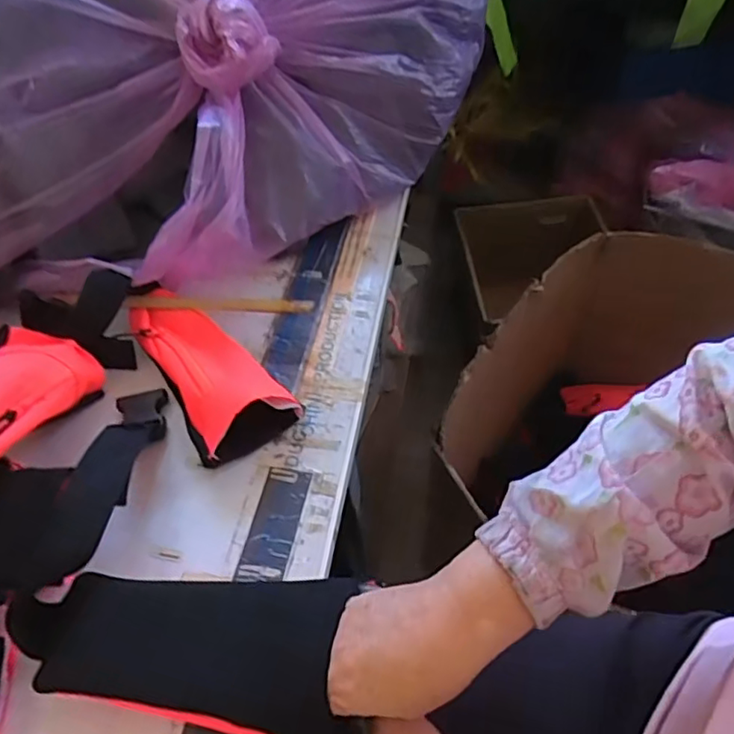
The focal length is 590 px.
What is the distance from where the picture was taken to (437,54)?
68.4 centimetres

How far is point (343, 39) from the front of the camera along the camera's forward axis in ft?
2.124

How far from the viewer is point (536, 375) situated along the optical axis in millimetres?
1188

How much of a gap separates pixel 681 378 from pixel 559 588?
5.50 inches

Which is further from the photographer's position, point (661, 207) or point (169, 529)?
point (661, 207)

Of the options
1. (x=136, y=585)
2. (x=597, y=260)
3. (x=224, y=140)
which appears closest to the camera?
(x=136, y=585)

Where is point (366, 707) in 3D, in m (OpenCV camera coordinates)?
(-0.001, 0.198, 0.350)

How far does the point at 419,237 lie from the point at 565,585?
1.210m

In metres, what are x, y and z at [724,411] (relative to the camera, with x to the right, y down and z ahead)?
(0.193, 0.024, 0.324)

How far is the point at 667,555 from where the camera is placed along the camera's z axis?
327mm

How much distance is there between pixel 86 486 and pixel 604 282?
916 millimetres

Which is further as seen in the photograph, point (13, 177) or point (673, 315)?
point (673, 315)

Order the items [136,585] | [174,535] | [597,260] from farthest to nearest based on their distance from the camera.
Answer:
[597,260] > [174,535] > [136,585]

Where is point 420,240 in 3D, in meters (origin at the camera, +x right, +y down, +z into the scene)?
(0.132, -0.312, 1.456)

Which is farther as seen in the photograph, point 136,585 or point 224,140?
point 224,140

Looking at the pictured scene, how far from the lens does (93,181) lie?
0.606 meters

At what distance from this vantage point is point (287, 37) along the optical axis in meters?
0.615

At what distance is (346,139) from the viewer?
65.8cm

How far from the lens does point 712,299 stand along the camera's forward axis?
1.132 meters

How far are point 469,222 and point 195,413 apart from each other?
3.528 feet

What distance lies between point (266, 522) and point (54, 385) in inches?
8.67

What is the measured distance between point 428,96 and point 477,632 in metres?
0.580

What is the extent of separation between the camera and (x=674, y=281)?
43.16 inches
